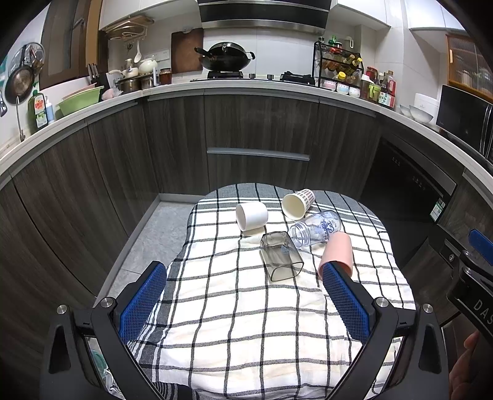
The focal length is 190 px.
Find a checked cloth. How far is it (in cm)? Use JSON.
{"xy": [226, 332], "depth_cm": 27.8}
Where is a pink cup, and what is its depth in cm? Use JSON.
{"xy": [338, 249], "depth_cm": 35.2}
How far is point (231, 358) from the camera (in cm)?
23.9
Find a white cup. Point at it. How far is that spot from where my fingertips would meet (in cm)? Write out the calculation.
Where the fingertips would meet: at (243, 257), depth ≈ 13.1 cm
White cup: at (252, 215), depth ≈ 44.4 cm
Forward = object depth - fingertip depth = 44.4 - 13.1 = 31.3 cm
Right of the fingertips ≈ 2.1 cm
Down from the fingertips ≈ -1.8 cm
Straight-line distance = √(forward² + right² + down²) = √(31.3² + 2.1² + (-1.8)²) = 31.4 cm
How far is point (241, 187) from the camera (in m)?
0.64
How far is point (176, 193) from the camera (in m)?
1.28
